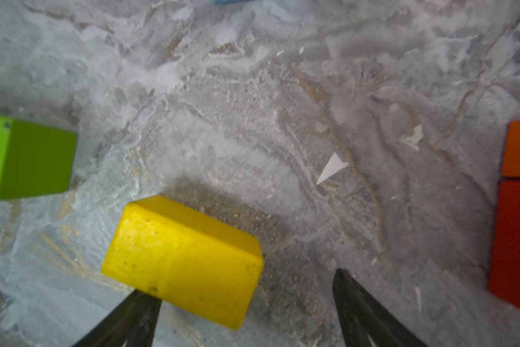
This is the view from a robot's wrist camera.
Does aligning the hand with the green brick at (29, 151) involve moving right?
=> No.
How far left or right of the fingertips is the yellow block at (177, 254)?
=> Left by 1.1 inches.
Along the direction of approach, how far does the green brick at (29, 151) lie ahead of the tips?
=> 0.4 inches.
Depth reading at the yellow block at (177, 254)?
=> 2.8 inches.
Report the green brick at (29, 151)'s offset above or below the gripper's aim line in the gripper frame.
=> Up by 2.3 inches.
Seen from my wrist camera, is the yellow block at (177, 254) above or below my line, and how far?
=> Up by 1.2 inches.
